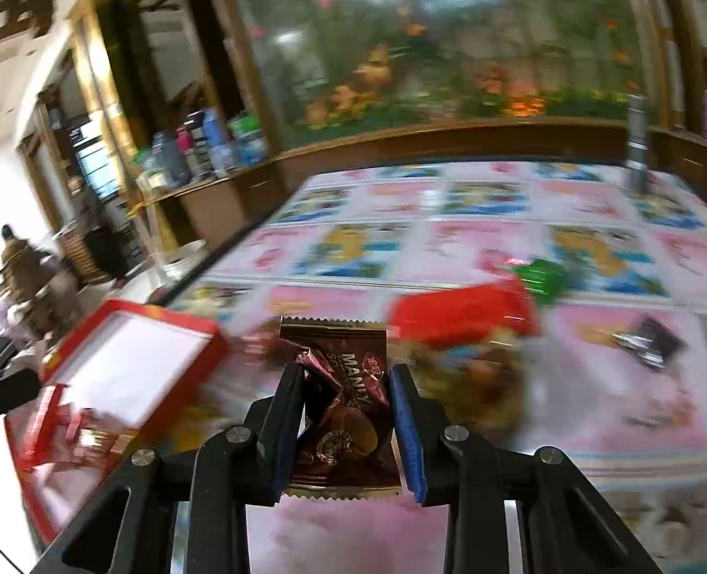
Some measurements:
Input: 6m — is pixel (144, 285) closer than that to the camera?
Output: Yes
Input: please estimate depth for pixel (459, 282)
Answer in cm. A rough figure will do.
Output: 28
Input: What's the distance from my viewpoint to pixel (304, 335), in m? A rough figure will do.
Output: 0.12
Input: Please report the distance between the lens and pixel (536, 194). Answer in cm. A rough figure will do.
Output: 39
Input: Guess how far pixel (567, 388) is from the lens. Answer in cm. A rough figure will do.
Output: 16
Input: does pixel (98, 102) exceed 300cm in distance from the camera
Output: No
